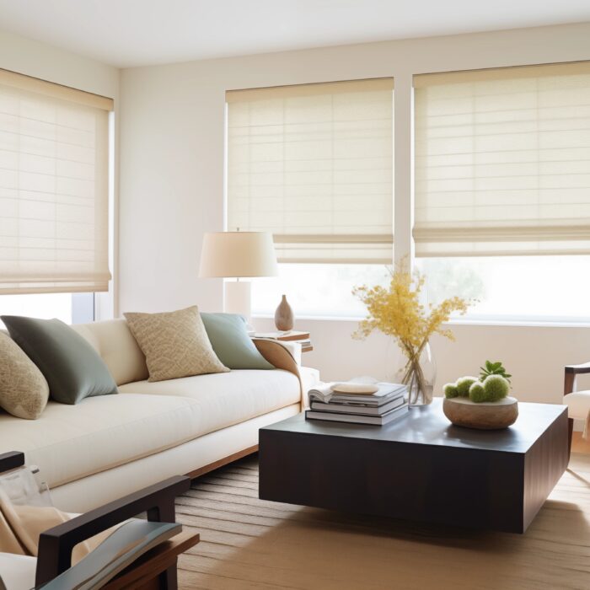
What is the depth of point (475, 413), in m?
3.38
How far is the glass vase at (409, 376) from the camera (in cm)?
401.2
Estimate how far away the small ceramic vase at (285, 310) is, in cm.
581.6
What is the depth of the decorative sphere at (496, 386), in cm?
338.7
